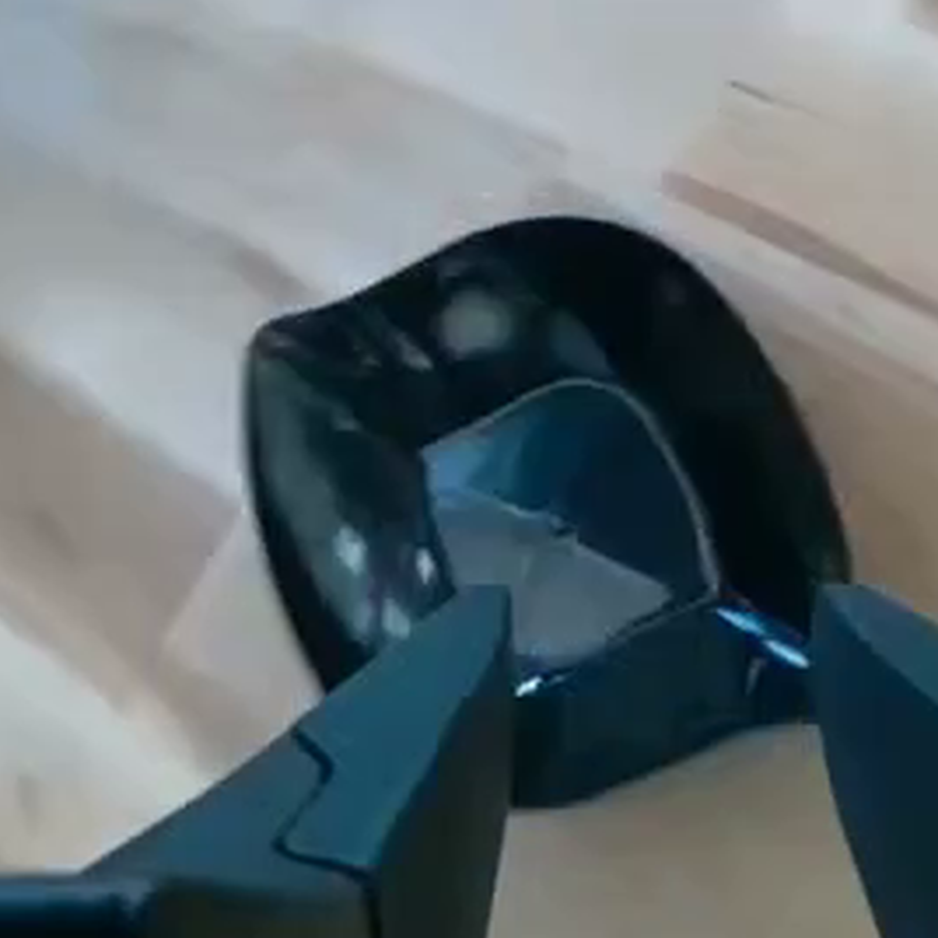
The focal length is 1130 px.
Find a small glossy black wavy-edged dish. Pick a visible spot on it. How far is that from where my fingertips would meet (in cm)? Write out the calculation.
Where the fingertips would meet: pixel (674, 623), depth ≈ 10.9 cm
Small glossy black wavy-edged dish: pixel (530, 432), depth ≈ 17.8 cm
Forward = object depth - fingertip depth = 17.8 - 10.9 = 6.9 cm
Right of the fingertips ≈ -1.6 cm
Down from the fingertips ≈ -1.8 cm
Total distance = sqrt(forward^2 + right^2 + down^2) = sqrt(6.9^2 + (-1.6)^2 + (-1.8)^2) = 7.3 cm
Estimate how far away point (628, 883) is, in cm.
18.3
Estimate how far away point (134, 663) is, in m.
0.214
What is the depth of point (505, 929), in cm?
18.6
